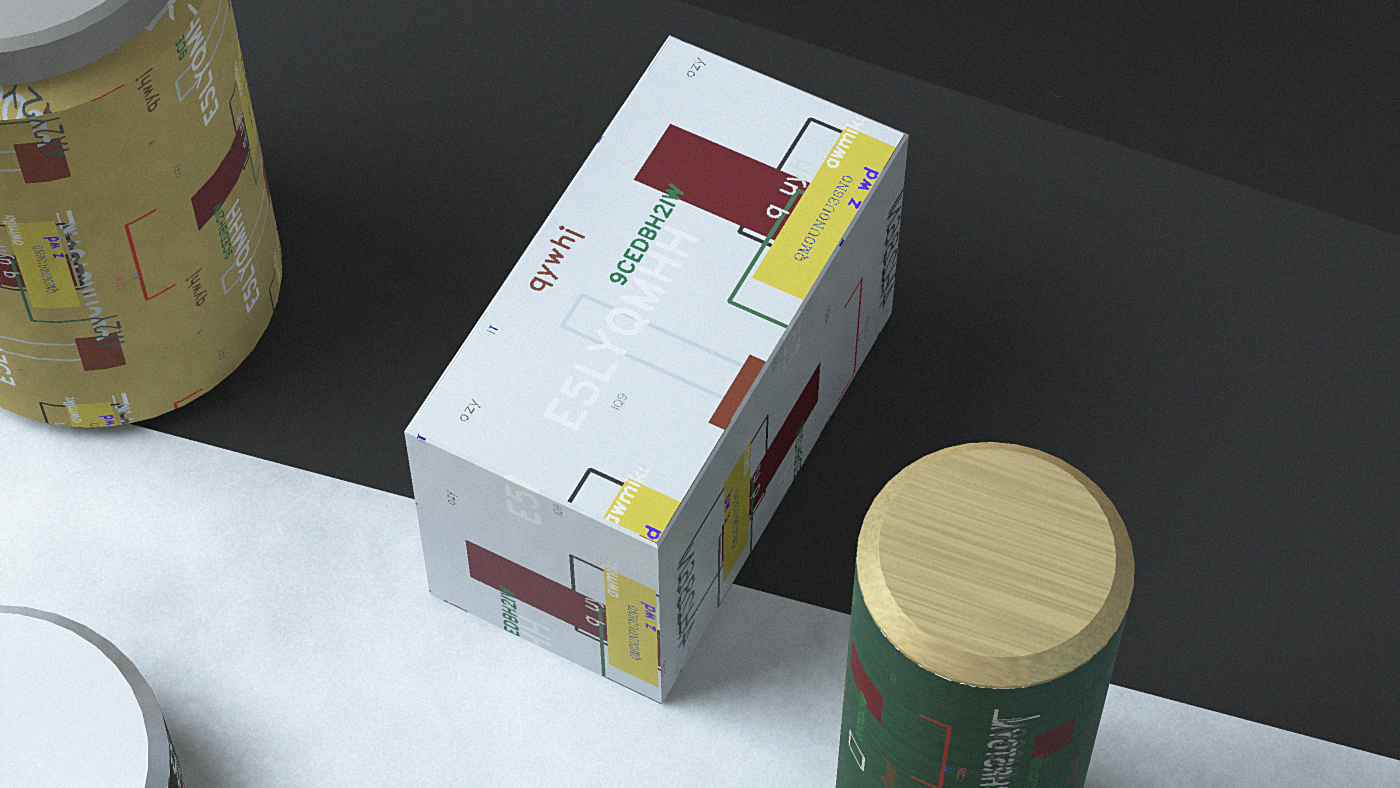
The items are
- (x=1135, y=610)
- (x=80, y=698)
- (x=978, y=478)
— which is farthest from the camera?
(x=1135, y=610)

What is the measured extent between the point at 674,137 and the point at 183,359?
0.431 ft

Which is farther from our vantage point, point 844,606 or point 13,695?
point 844,606

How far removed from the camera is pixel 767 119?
716 millimetres

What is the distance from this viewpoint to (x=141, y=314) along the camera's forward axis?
0.721m

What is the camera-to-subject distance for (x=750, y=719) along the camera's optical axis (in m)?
0.721

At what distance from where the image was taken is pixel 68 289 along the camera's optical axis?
70.4 centimetres

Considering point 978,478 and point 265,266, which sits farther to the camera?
point 265,266

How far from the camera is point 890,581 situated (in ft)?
1.929

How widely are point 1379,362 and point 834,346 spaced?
142 mm

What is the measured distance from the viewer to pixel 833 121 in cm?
71.6

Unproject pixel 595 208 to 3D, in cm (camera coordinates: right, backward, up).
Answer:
(-2.4, -70.3, 4.2)

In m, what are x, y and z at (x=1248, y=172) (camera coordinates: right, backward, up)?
(0.333, -1.891, 0.134)

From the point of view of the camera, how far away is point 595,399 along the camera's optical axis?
677 millimetres

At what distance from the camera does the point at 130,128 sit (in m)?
0.667

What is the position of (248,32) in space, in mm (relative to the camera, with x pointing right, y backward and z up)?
(-120, -827, 96)

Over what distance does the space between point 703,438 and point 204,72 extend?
5.31 inches

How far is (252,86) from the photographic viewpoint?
2.682 feet

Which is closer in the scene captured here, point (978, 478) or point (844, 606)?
point (978, 478)

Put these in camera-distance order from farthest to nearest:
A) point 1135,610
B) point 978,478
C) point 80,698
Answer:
point 1135,610 → point 80,698 → point 978,478

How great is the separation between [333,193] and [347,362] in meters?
0.052

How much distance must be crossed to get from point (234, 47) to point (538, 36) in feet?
0.468

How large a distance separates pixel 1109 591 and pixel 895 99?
25.7 centimetres
